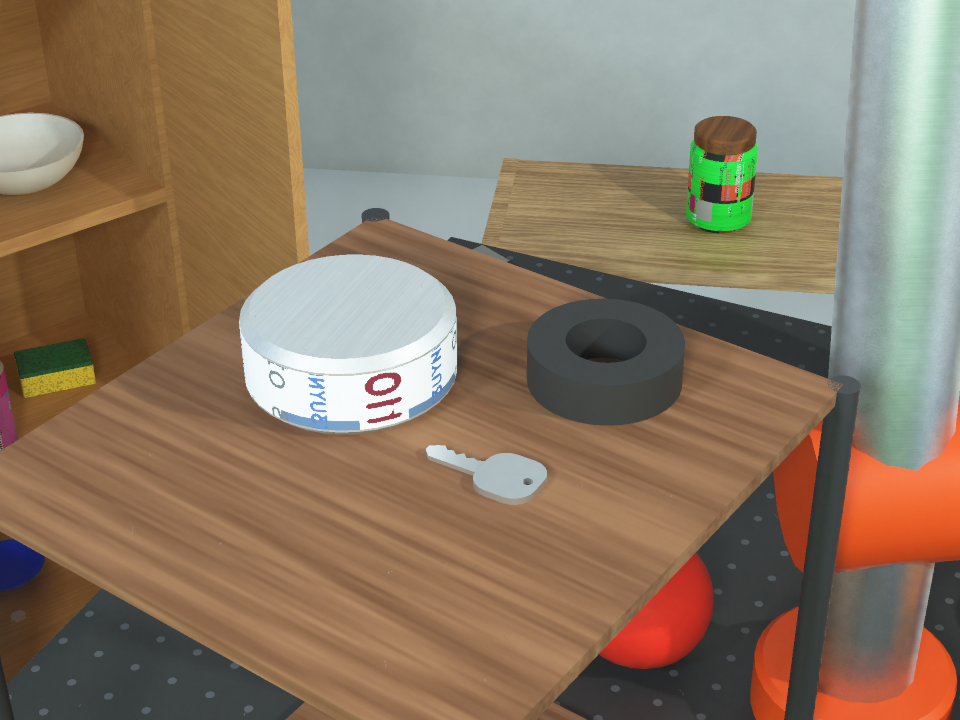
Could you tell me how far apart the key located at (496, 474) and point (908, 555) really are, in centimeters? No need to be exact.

roughly 25 cm

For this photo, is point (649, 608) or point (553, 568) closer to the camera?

point (553, 568)

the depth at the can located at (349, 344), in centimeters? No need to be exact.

roughly 64 cm

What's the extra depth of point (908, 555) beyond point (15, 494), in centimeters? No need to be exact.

roughly 16 cm

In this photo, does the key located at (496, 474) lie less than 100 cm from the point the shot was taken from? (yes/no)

yes

